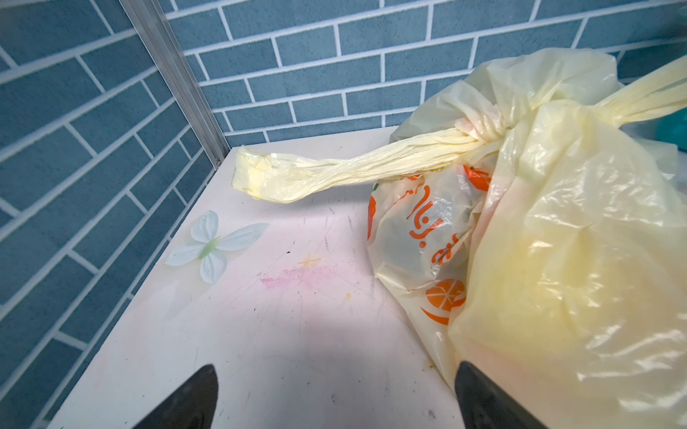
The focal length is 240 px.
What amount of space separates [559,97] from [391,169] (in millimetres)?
98

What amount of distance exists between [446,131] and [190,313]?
25.8 centimetres

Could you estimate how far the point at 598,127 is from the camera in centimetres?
11.7

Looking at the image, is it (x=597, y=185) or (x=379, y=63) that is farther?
(x=379, y=63)

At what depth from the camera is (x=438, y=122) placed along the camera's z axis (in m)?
0.181

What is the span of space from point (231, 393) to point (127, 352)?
112mm

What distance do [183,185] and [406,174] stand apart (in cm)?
37.5

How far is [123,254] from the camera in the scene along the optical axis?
12.01 inches

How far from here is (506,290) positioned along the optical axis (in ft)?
0.392

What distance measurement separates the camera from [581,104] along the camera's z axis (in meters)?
0.127

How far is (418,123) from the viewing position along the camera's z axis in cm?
19.9

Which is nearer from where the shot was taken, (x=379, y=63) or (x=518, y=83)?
(x=518, y=83)

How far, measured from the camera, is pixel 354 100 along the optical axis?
388 mm

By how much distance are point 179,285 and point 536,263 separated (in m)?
0.291

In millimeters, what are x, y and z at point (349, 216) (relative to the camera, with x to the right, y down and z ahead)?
(15, -17, 272)

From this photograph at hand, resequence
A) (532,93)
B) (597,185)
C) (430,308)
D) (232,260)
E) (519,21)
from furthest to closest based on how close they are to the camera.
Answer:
(519,21) → (232,260) → (430,308) → (532,93) → (597,185)

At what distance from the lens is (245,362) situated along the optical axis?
0.188 metres

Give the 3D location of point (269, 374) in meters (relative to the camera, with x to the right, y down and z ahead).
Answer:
(-0.049, 0.098, 0.179)

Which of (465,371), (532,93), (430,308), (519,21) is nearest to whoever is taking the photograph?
(465,371)

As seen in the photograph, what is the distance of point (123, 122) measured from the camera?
31.7 centimetres

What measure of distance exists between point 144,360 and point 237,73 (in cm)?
38.1

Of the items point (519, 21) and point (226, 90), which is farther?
point (226, 90)

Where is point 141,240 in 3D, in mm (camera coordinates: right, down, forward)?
(-264, 9, 328)
